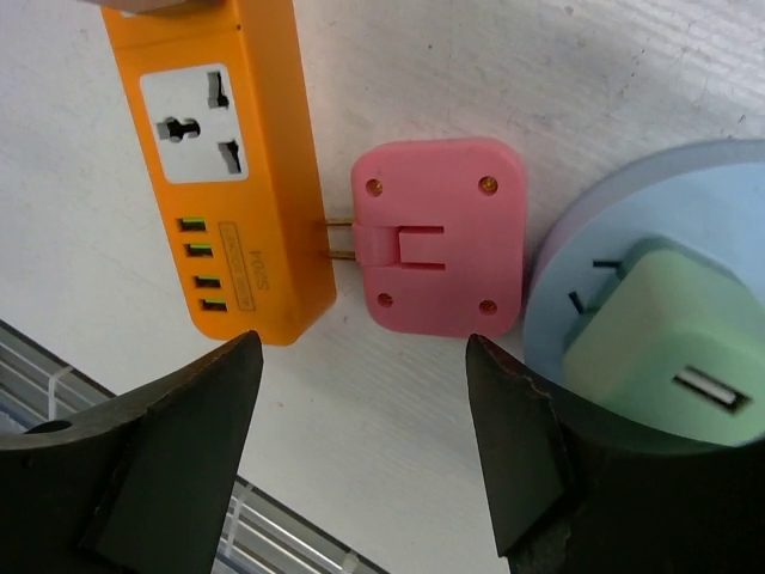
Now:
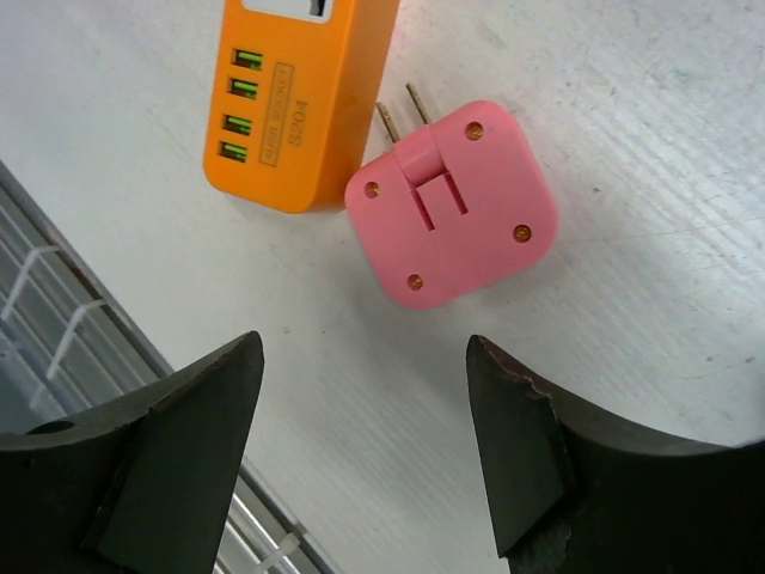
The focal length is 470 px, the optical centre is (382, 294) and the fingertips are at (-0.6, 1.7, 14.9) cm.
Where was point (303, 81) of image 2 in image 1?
[248, 233]
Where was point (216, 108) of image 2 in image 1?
[184, 272]
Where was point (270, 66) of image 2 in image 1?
[214, 227]
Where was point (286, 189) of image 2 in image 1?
[273, 326]
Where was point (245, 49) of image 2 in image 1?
[186, 217]
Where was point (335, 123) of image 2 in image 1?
[292, 262]
